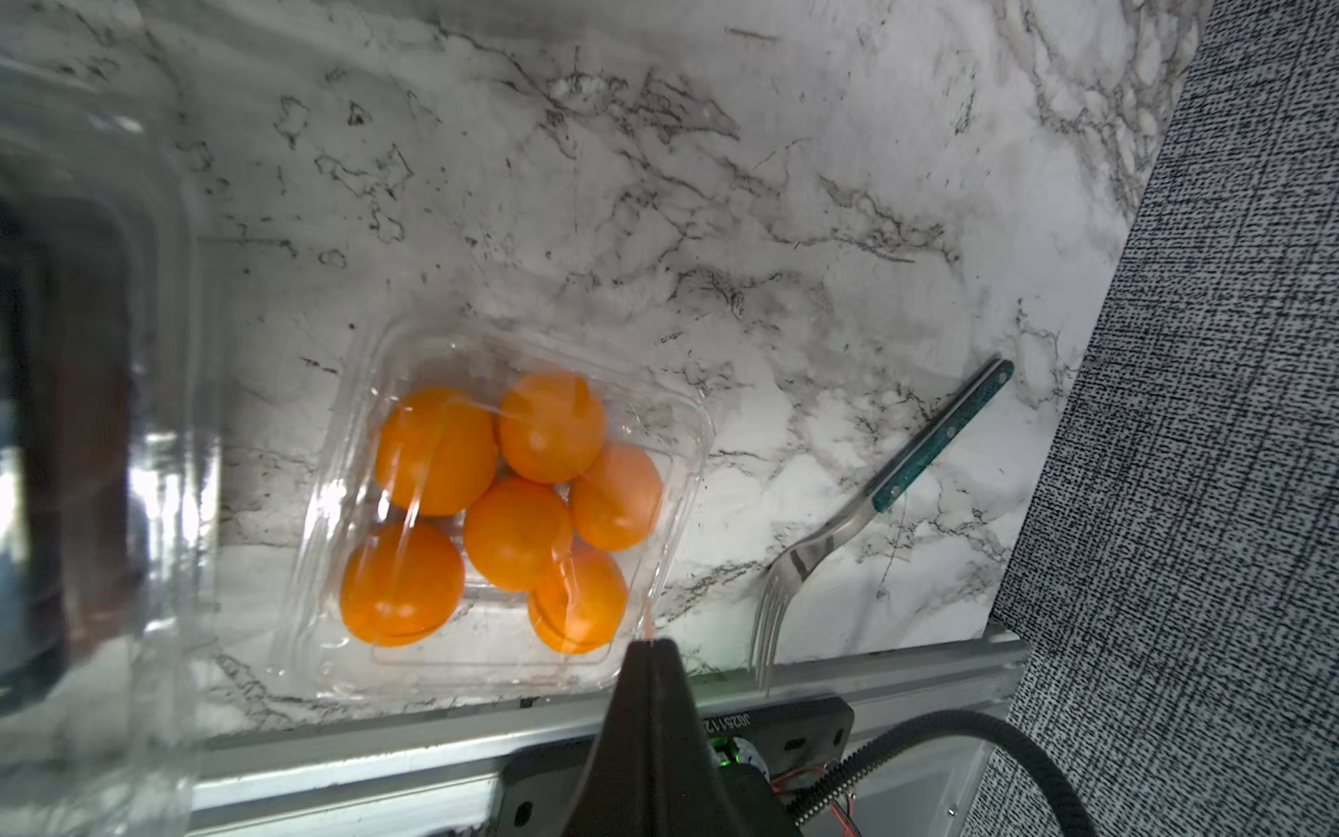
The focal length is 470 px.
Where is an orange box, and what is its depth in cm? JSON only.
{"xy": [498, 506], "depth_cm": 14.3}
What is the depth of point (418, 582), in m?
0.13
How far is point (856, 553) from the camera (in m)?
0.26
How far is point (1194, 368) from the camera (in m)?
0.32
